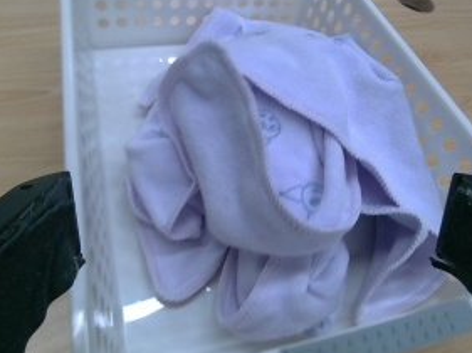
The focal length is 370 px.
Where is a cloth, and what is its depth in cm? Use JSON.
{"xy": [261, 147], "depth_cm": 17.0}
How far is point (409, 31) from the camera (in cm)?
40.7
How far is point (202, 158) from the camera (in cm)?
19.3
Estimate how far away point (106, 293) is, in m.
0.173
